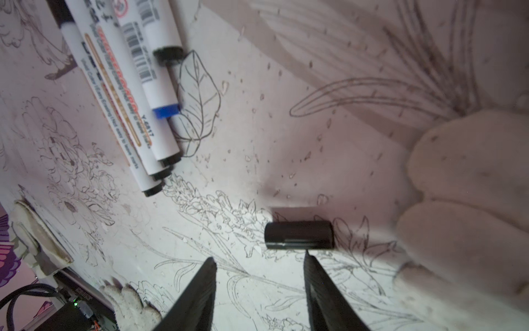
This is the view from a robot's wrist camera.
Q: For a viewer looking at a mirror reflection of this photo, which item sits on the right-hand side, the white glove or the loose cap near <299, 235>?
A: the loose cap
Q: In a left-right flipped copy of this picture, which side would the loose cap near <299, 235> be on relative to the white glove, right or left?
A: right
